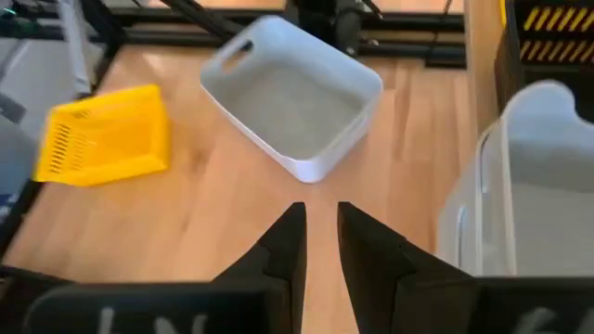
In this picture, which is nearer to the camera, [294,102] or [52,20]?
[294,102]

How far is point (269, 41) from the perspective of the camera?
0.419 metres

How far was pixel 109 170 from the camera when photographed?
0.382m

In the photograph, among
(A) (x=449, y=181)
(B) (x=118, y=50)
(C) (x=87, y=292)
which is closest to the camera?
(C) (x=87, y=292)

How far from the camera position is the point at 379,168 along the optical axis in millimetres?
368

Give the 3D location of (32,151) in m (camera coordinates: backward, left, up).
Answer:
(-0.445, 0.390, 0.023)

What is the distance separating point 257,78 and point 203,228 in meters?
0.229

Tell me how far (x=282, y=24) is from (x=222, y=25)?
0.396ft

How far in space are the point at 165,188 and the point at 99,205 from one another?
0.092m

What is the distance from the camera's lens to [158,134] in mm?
385

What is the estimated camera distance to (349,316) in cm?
30.8

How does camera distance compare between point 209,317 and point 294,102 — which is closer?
point 209,317

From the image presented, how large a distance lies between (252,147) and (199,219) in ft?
0.377

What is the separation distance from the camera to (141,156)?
1.220 feet

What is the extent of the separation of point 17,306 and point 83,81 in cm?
33.0

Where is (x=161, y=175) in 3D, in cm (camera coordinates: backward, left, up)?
(-40.3, 17.6, -1.2)

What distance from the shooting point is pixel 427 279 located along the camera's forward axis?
55mm

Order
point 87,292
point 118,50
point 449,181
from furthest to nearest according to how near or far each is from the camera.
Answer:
point 118,50 > point 449,181 > point 87,292

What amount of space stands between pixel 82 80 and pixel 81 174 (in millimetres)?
193

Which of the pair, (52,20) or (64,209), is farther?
(52,20)

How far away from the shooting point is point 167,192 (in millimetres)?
392

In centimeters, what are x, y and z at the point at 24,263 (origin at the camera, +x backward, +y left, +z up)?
(-37.7, 34.0, -12.2)

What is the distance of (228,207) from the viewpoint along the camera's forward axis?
0.373 m
